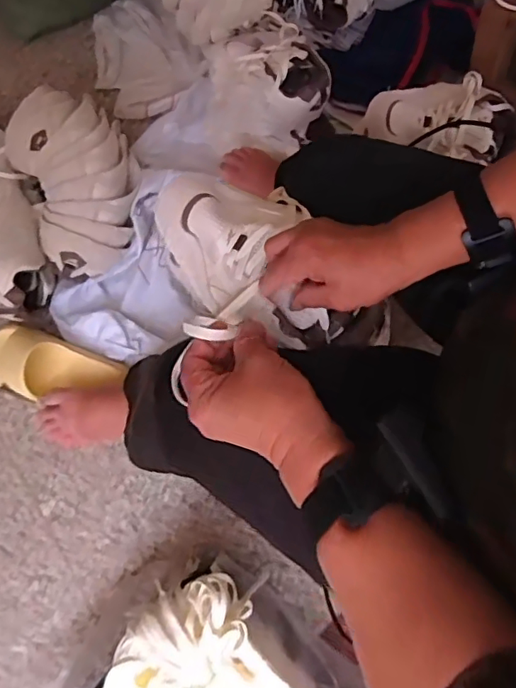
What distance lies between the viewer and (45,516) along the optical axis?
91.2 cm

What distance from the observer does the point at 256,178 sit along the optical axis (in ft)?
2.839

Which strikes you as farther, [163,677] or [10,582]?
[10,582]

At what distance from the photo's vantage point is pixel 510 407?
0.315 m

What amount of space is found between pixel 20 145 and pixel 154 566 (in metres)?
0.701

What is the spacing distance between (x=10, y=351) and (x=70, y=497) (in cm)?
23.6

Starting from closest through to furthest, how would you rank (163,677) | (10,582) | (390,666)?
(390,666) → (163,677) → (10,582)

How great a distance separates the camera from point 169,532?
88.8 cm

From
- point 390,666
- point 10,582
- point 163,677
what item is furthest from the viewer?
point 10,582

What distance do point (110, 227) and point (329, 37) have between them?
1.844ft

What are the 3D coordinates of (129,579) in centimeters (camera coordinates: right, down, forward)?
(-16.7, 30.2, 87.2)

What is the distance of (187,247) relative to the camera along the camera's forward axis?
0.499m

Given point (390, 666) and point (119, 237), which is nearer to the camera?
point (390, 666)

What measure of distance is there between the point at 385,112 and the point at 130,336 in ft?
1.760

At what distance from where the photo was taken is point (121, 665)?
2.260 ft

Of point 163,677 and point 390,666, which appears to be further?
point 163,677

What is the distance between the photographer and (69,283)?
957 millimetres

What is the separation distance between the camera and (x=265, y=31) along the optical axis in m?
0.907

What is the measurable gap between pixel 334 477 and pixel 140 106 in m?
0.946

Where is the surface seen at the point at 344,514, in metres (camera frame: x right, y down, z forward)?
(0.053, 0.090, 0.335)

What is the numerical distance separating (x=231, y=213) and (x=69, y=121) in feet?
1.931

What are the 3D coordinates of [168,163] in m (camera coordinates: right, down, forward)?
(-0.165, -0.350, 0.985)

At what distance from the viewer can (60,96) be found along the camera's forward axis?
0.967 m
